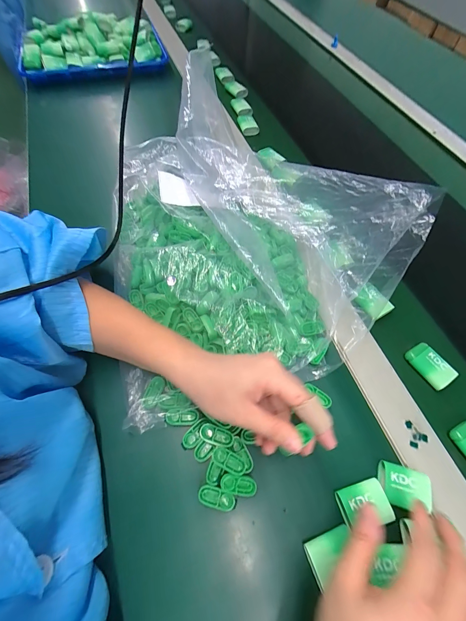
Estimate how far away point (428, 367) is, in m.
0.33
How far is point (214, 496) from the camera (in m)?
0.26
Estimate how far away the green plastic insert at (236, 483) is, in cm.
26.0
